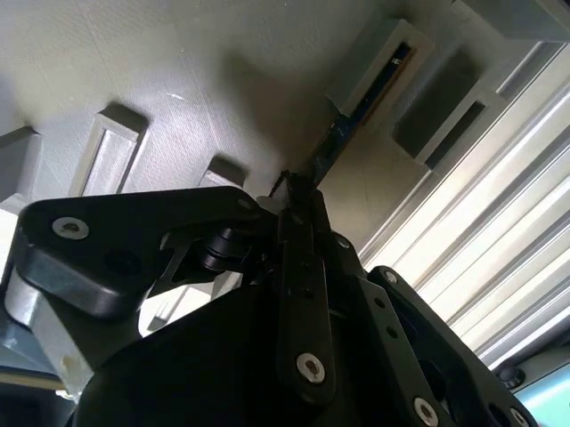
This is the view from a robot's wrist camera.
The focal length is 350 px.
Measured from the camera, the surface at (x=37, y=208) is 0.07m away.
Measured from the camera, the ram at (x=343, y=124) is 0.15m away.
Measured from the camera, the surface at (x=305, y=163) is 0.16m away.
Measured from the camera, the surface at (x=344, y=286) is 0.10m away.
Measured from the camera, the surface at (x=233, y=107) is 0.15m away.
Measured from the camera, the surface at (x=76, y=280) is 0.06m away.
